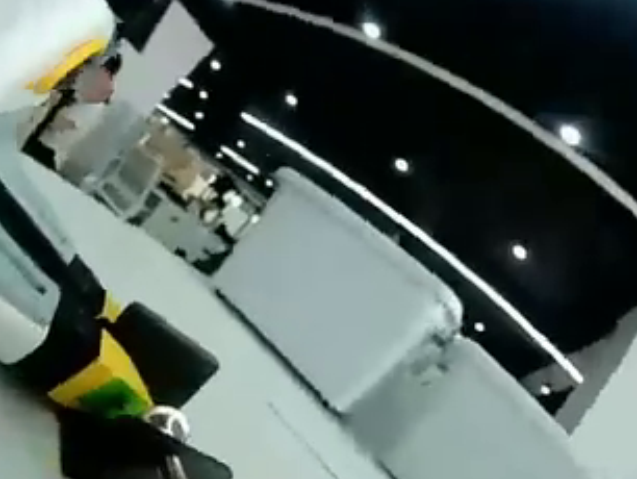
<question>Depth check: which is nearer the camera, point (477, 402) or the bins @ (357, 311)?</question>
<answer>Point (477, 402)</answer>
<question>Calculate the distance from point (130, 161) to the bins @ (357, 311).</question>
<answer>Approx. 272.3cm</answer>
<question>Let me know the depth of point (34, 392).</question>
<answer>Approx. 13.0cm</answer>
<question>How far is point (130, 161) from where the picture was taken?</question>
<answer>Approx. 295.0cm</answer>
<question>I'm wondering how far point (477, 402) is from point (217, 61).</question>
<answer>Approx. 505.9cm</answer>
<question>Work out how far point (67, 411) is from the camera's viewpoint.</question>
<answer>Approx. 13.3cm</answer>
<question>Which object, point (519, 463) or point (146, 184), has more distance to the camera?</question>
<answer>Point (146, 184)</answer>
